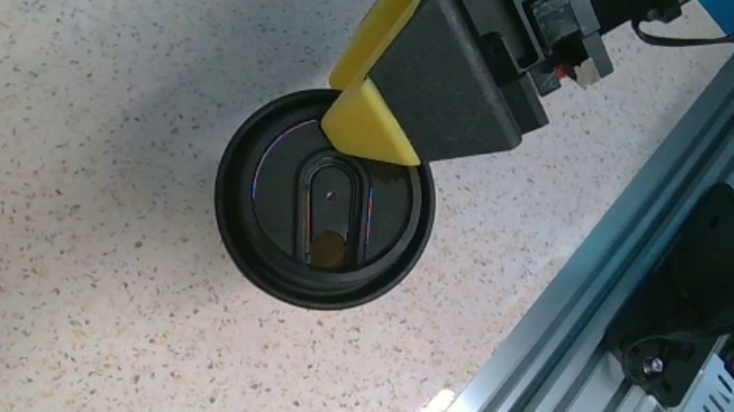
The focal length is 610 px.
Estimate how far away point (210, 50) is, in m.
0.37
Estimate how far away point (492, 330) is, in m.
0.39
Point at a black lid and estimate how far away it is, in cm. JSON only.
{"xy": [322, 227], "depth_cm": 24.3}
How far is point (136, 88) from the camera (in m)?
0.34
